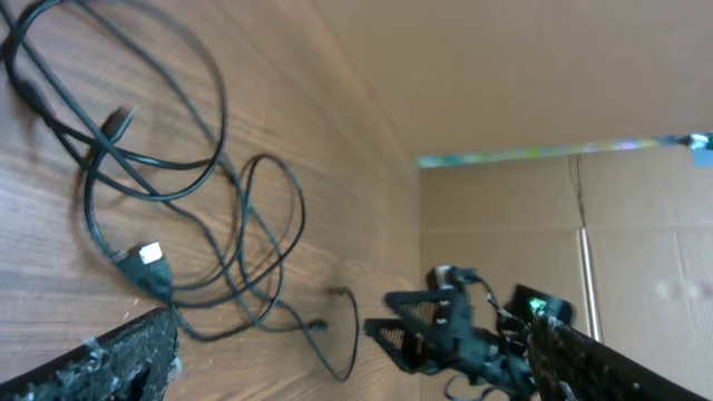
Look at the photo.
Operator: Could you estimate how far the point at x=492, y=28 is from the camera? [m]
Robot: approx. 0.606 m
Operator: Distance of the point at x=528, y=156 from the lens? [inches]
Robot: approx. 41.9 in
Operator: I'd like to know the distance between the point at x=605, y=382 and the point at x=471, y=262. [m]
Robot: approx. 1.019 m
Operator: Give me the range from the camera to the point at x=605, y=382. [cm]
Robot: approx. 6.7 cm
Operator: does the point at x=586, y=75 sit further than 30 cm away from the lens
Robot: yep
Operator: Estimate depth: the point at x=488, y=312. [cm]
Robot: approx. 98.2 cm
